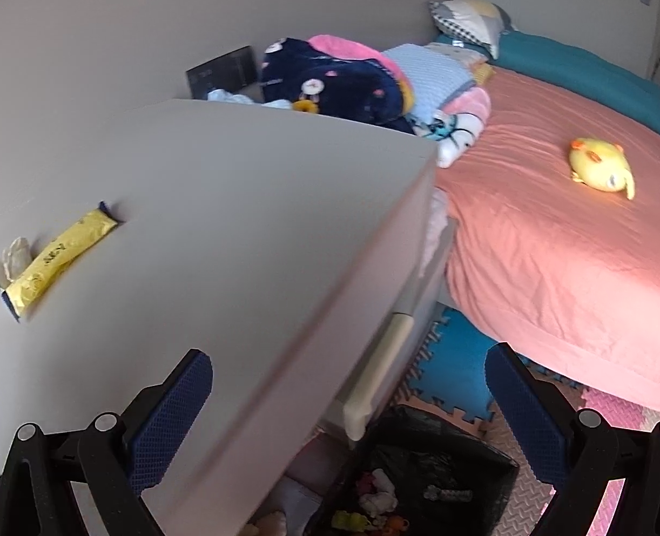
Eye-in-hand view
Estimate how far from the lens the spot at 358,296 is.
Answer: 10.2 inches
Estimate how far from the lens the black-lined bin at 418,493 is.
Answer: 25.9 inches
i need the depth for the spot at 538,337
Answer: 29.2 inches
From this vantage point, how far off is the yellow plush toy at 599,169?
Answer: 24.5 inches
